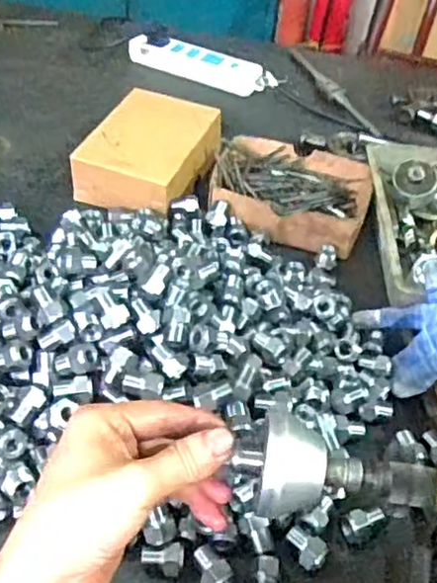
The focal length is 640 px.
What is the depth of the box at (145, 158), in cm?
74.7
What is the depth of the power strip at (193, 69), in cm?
96.0
